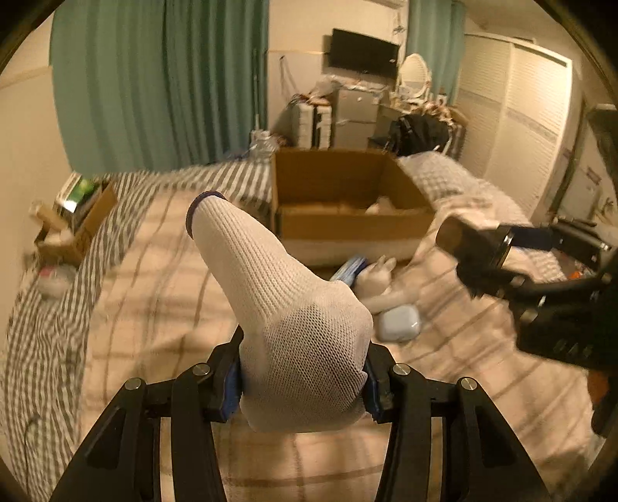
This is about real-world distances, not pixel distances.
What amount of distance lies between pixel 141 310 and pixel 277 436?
171 millimetres

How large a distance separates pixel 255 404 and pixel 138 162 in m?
1.580

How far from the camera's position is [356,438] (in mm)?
140

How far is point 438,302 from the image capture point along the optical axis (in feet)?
0.831

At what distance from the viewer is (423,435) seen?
0.143 ft

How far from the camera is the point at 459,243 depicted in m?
0.126

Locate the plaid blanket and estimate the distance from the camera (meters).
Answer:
(154,293), 0.207 meters

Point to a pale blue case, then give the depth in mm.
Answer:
[399, 322], 254 mm

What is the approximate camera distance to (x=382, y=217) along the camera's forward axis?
0.265 metres

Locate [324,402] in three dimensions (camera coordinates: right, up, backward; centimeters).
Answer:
(0.8, -4.8, -7.3)

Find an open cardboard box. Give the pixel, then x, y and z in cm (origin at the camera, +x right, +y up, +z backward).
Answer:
(347, 201), at (9.3, 12.2, -44.7)

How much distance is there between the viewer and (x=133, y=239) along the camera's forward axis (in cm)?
26.0

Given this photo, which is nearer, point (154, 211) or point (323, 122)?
point (154, 211)

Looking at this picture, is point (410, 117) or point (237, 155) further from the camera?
point (237, 155)

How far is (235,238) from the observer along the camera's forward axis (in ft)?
0.302

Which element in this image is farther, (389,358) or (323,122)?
(323,122)

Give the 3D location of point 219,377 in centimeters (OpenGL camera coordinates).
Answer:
(-2.7, -3.8, -7.1)

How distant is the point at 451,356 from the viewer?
19.9 centimetres

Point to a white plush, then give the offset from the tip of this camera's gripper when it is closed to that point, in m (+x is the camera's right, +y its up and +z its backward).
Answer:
[381, 281], offset (0.099, 0.013, -0.146)

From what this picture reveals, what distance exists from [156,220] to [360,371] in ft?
1.052

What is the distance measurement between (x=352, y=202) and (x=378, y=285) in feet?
0.722

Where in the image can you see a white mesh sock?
(281, 301)
